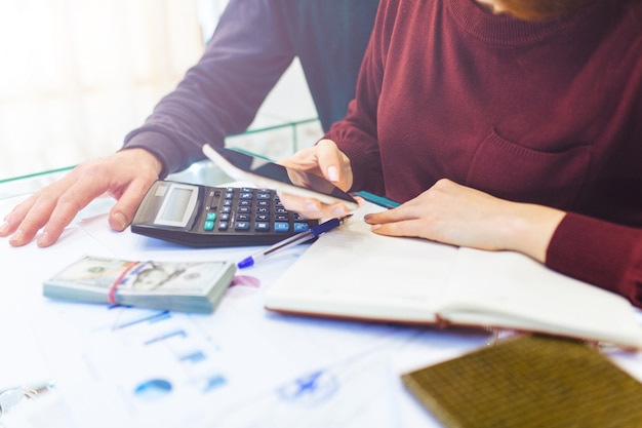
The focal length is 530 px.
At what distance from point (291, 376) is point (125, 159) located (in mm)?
501

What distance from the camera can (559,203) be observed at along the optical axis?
0.64m

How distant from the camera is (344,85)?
1080 mm

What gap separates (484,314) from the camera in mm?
396

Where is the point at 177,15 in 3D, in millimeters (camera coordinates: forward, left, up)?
(1483, 400, 553)

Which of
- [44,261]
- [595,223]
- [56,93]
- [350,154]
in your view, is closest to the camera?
[595,223]

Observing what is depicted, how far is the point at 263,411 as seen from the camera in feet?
1.10

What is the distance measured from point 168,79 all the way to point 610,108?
1230 millimetres

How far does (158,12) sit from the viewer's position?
1.44 meters

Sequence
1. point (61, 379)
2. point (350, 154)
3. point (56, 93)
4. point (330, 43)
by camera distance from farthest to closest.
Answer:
1. point (56, 93)
2. point (330, 43)
3. point (350, 154)
4. point (61, 379)

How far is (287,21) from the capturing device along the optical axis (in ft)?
3.52

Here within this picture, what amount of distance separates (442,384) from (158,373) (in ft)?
0.63

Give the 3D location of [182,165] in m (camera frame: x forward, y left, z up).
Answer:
(0.85, 0.22, 0.08)

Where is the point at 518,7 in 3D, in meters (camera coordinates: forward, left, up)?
(0.57, -0.21, 0.22)

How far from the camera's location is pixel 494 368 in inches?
14.0

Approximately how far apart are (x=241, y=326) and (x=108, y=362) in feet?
0.33

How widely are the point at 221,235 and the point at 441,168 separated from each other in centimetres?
33

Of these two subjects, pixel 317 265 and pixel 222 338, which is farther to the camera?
pixel 317 265

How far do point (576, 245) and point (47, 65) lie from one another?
131 centimetres

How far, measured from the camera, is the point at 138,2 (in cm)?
141

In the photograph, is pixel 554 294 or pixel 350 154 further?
pixel 350 154

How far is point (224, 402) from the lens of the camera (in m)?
0.34

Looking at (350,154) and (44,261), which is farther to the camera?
(350,154)
